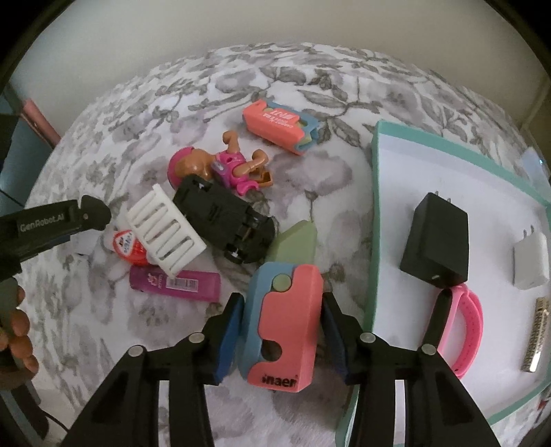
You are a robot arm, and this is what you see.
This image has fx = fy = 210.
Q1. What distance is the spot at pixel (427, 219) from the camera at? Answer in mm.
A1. Approximately 104 mm.

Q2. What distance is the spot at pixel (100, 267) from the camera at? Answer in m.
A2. Approximately 0.15 m.

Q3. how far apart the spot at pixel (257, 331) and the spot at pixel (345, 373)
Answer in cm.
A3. Approximately 5 cm.

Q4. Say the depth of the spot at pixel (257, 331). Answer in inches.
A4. Approximately 4 in.

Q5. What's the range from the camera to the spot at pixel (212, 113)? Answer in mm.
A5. Approximately 202 mm.

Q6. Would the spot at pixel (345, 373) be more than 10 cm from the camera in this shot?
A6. No.

